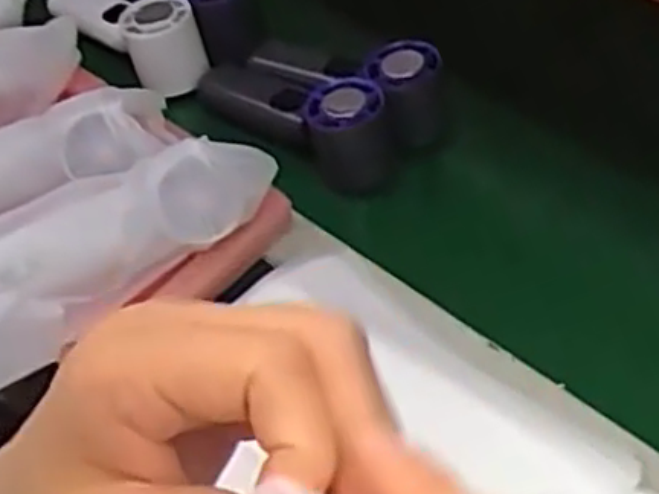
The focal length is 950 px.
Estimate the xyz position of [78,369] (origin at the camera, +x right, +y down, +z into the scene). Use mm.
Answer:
(-55, 27, 208)

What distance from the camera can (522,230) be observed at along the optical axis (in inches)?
30.74

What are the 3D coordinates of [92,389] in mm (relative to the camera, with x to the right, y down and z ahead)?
(-52, 31, 207)

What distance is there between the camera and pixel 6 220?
0.541 m

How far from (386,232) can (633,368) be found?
0.894 ft

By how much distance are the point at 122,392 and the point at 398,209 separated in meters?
0.542

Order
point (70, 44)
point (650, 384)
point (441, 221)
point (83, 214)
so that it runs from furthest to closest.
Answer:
point (650, 384) → point (441, 221) → point (70, 44) → point (83, 214)

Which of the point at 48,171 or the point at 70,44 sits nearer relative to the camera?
the point at 48,171

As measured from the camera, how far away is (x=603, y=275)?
80.3cm

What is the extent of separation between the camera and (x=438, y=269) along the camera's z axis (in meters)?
0.786

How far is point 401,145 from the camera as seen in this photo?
66.5 cm

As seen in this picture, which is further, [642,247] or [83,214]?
[642,247]

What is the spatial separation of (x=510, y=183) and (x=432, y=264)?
0.302 ft

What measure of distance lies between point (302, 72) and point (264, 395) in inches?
19.93

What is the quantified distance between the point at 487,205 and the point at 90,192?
0.334 m

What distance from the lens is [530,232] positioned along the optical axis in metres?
0.783

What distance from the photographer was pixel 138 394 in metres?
0.204

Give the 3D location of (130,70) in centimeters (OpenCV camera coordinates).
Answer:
(-14.8, -13.1, 70.9)

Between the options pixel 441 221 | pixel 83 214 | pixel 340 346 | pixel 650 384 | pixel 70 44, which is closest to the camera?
pixel 340 346

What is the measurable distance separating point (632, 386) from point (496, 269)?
7.23 inches

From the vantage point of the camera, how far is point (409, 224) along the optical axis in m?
0.751

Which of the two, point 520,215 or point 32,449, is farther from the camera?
point 520,215

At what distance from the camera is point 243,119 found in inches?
26.50
